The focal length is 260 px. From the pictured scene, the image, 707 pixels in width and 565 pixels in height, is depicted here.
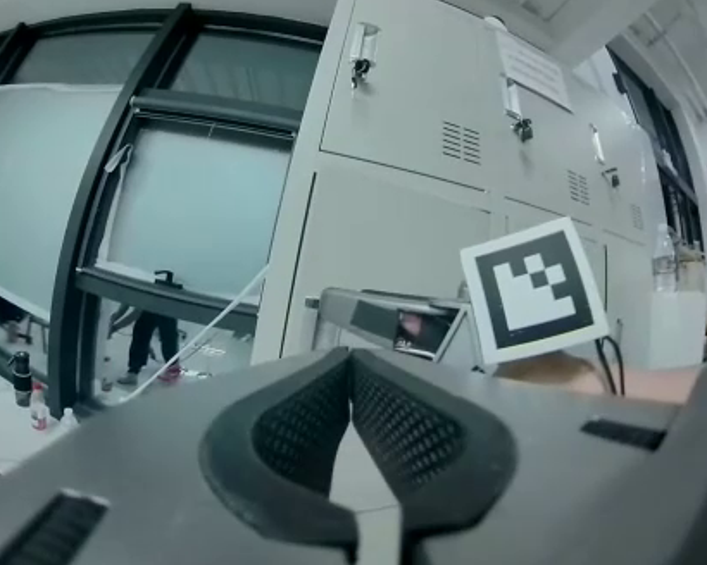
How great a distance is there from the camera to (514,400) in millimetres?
72

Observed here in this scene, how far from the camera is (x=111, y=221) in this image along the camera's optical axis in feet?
2.852

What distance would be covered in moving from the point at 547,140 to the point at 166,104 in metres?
1.378

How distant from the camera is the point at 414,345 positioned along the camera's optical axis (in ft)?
0.575

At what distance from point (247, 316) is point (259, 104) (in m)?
0.899

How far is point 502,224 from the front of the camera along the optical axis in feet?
1.162

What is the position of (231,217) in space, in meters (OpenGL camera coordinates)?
(-0.504, 0.252, -0.992)

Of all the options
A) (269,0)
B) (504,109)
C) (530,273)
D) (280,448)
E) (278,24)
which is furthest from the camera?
(278,24)

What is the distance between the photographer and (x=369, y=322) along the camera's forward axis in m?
0.188

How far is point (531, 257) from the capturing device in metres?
0.123

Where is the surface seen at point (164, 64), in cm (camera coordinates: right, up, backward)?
(-101.0, 108.3, -86.5)

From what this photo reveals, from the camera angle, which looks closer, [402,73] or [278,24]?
[402,73]

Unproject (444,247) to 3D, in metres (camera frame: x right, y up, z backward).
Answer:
(0.119, 0.044, -0.332)

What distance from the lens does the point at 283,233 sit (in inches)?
11.44

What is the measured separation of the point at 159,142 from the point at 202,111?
264mm

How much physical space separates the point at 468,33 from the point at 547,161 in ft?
1.011

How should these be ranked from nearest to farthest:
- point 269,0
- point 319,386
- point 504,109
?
point 319,386 → point 504,109 → point 269,0

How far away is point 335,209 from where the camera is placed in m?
0.303

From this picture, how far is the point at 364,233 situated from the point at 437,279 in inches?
4.38

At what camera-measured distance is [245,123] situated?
92.6 centimetres

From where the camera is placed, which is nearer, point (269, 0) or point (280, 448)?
point (280, 448)

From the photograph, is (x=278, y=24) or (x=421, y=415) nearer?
(x=421, y=415)

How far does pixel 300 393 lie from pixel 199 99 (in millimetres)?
1302
